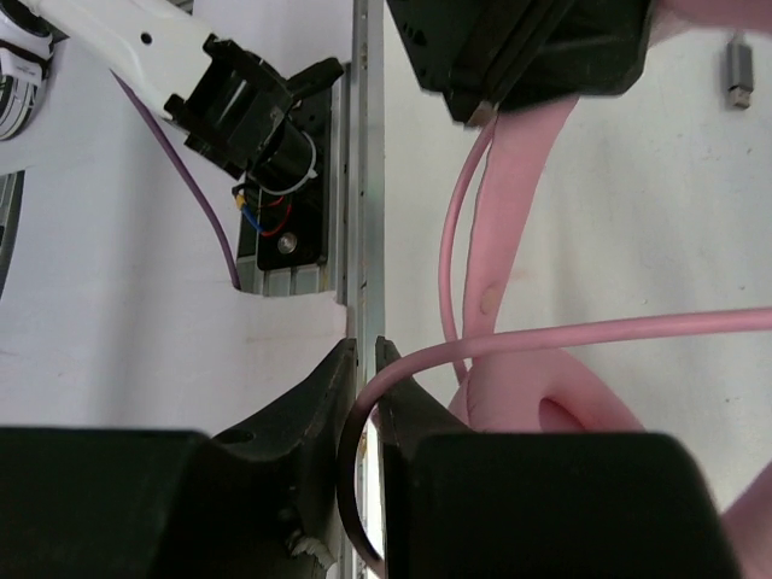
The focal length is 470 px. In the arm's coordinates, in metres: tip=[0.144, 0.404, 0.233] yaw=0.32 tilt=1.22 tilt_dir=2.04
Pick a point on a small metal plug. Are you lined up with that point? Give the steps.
Small metal plug: pixel (732, 72)
Going straight down, the gripper lands at: (486, 404)
Error right in the picture ≈ 0.182 m
Error up in the picture ≈ 0.213 m
Picture right, in the arm's axes = (cos(yaw), sin(yaw)) = (cos(0.32), sin(0.32)) = (0.949, 0.315)
Picture up, in the arm's axes = (-sin(yaw), cos(yaw)) = (-0.315, 0.949)
Move = error right × picture right + error up × picture up = 0.182 × (0.949, 0.315) + 0.213 × (-0.315, 0.949) = (0.106, 0.259) m
Goal = tip + move = (0.144, 0.404) + (0.106, 0.259) = (0.250, 0.663) m
Length of the move = √(0.106² + 0.259²) = 0.280 m
Lined up (within 0.02 m)? 0.280 ≥ 0.02, so no
